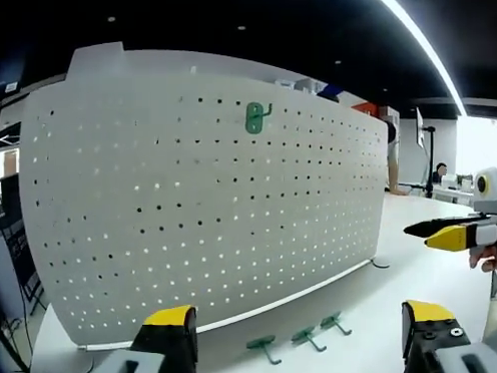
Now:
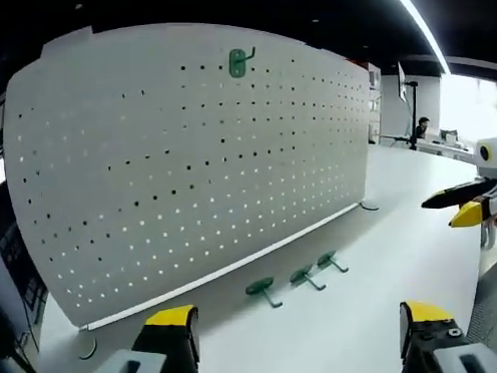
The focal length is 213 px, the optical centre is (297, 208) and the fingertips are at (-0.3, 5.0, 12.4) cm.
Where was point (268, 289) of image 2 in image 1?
[269, 345]
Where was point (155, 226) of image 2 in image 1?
[160, 255]
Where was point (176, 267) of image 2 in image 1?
[177, 299]
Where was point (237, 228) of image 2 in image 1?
[243, 269]
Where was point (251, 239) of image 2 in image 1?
[256, 282]
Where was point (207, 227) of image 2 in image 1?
[213, 265]
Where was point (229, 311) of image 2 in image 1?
[228, 362]
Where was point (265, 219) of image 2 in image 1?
[273, 263]
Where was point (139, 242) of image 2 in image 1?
[142, 268]
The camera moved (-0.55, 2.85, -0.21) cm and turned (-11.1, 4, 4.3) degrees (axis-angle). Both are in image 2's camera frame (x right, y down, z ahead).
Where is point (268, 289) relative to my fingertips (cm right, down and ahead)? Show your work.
Match in image 1: (269, 345)
Lens distortion: too large to triangulate
Depth ≈ 29.6 cm
Right of the camera ≈ -4.2 cm
Down from the camera ≈ 11.9 cm
Offset = (right, down, depth) - fingertips = (-4.2, 11.9, 29.6) - (-0.3, 5.0, 12.4) = (-3.9, 6.9, 17.2) cm
Between the fingers? no
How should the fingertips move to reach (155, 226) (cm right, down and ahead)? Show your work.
Match in image 1: (160, 255)
Lens distortion: too large to triangulate
Depth ≈ 22.7 cm
Right of the camera ≈ -18.0 cm
Down from the camera ≈ 2.2 cm
Offset = (right, down, depth) - fingertips = (-18.0, 2.2, 22.7) - (-0.3, 5.0, 12.4) = (-17.7, -2.8, 10.3) cm
Between the fingers? no
